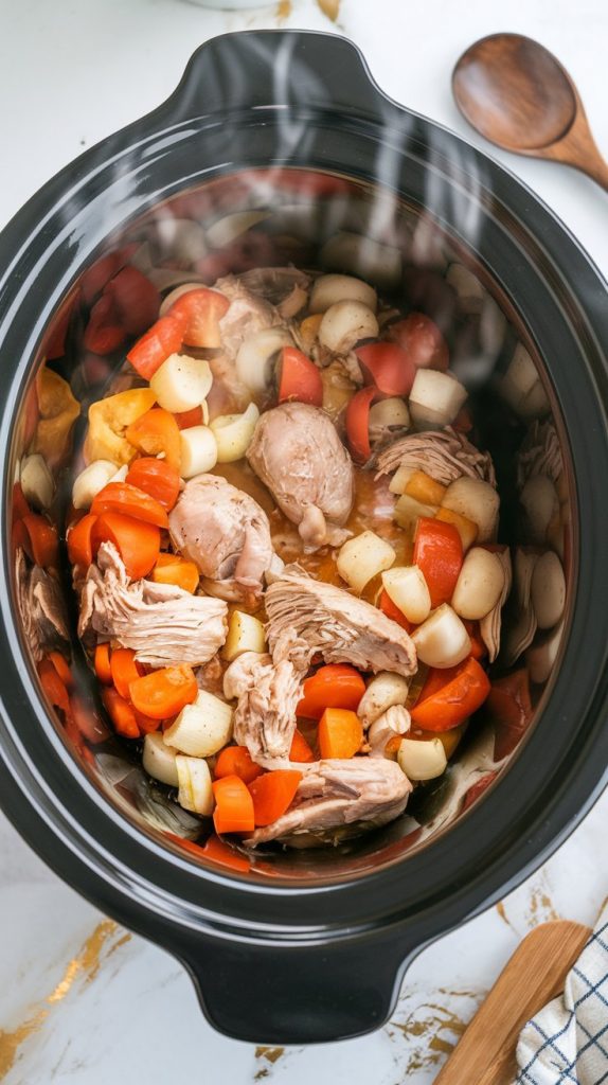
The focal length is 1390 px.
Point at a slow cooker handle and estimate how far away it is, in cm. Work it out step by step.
Location: (297, 989)
Endpoints: (197, 989), (399, 984)
Span in the image = sqrt((399 - 197)^2 + (989 - 984)^2) = 202 px
Real span: about 8.1 cm
Distance from the camera = focal length * real span / span in the image = 1390 * 8.1 / 202 = 55.7 cm
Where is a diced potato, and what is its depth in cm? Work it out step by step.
Location: (114, 424)
Endpoints: (91, 462), (139, 389)
Span in the image = sqrt((139 - 91)^2 + (462 - 389)^2) = 87 px
Real span: about 4.3 cm
Distance from the camera = focal length * real span / span in the image = 1390 * 4.3 / 87 = 68.7 cm
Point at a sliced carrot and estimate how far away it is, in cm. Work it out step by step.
Location: (129, 503)
Endpoints: (96, 494), (167, 516)
Span in the image = sqrt((167 - 96)^2 + (516 - 494)^2) = 74 px
Real span: about 3.5 cm
Distance from the camera = focal length * real span / span in the image = 1390 * 3.5 / 74 = 65.7 cm
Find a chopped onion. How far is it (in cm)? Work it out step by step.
Location: (200, 726)
Endpoints: (176, 749), (228, 705)
Span in the image = sqrt((228 - 176)^2 + (749 - 705)^2) = 68 px
Real span: about 3.2 cm
Distance from the camera = focal length * real span / span in the image = 1390 * 3.2 / 68 = 65.4 cm
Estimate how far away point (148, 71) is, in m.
0.729
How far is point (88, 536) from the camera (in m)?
0.663
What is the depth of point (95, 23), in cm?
72.6
